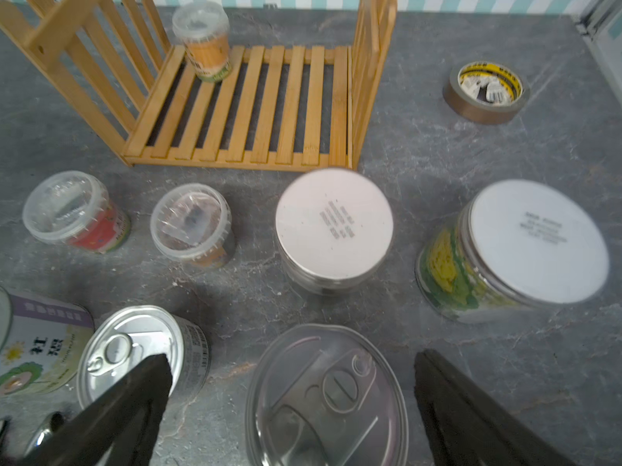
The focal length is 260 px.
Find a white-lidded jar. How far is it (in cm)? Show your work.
Position in the image: (334, 214)
Edge pixels: (277, 239), (393, 222)
Size in the image = sqrt((393 - 277)^2 + (239 - 222)^2) = 117 px
Actual size: about 8.3 cm
Distance from the camera = focal length * actual size / size in the image = 260 * 8.3 / 117 = 18.4 cm
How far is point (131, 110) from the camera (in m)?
0.390
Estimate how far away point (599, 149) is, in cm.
32.6
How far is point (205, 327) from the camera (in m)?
0.255
